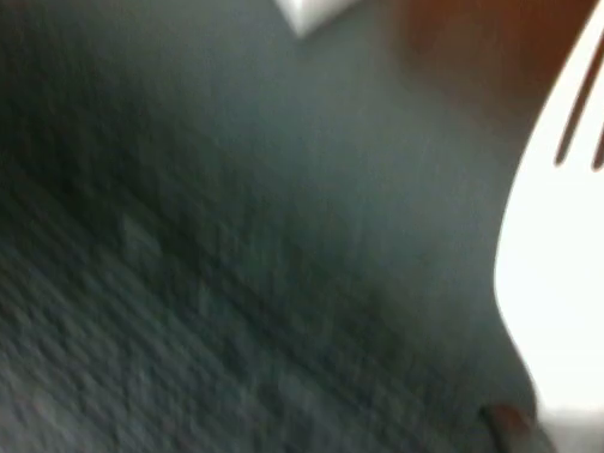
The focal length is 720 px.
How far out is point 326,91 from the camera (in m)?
0.230

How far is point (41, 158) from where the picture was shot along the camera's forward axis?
228 millimetres

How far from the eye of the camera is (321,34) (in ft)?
0.762

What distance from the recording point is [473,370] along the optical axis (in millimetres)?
220

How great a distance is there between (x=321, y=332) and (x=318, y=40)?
0.091 m

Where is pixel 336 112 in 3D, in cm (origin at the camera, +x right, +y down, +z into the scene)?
(1.1, -3.6, 23.0)

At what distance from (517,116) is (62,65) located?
0.143m

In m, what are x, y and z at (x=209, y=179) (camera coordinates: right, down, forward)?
(-0.029, -0.015, 0.227)

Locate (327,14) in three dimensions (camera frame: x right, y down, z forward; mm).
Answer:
(8, -66, 232)

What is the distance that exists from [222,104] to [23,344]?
97 millimetres

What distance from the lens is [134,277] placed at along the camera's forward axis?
223mm

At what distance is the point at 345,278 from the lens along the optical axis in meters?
0.224

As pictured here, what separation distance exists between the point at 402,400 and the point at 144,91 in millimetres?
125

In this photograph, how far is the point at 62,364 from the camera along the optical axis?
0.220m

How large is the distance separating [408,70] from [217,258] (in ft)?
0.273

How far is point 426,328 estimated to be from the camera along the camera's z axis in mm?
222

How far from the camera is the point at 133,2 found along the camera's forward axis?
0.765ft
